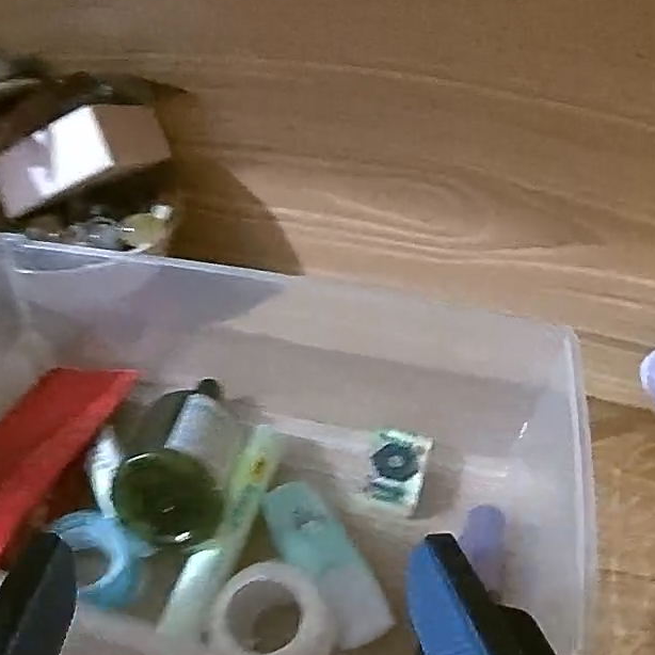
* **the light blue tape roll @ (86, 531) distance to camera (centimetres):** 23.7
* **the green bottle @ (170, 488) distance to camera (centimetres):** 21.8
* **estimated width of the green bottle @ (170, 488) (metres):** 0.036
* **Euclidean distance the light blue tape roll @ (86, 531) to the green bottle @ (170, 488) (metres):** 0.043
